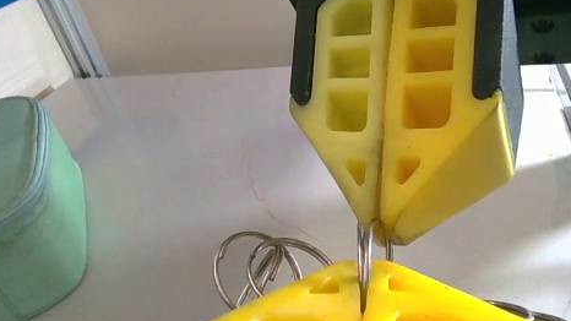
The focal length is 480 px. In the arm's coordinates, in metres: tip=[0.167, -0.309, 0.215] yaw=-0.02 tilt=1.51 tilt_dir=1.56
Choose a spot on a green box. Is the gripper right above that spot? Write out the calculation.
Green box: at (14, 207)
Spot straight below the gripper: below the image
Offset right in the image ≈ -0.261 m
Offset up in the image ≈ 0.191 m
Image right, in the arm's axes = (cos(yaw), sin(yaw)) = (cos(-0.02), sin(-0.02)) = (1.000, -0.020)
Image up, in the arm's axes = (-sin(yaw), cos(yaw)) = (0.020, 1.000)
Move = offset right × image right + offset up × image up = -0.261 × (1.000, -0.020) + 0.191 × (0.020, 1.000) = (-0.257, 0.196) m
Target = tip + move = (0.167, -0.309) + (-0.257, 0.196) = (-0.090, -0.113) m
Distance to move = √((-0.257)² + 0.196²) = 0.323 m
Lined up (within 0.02 m)? 0.323 ≥ 0.02, so no
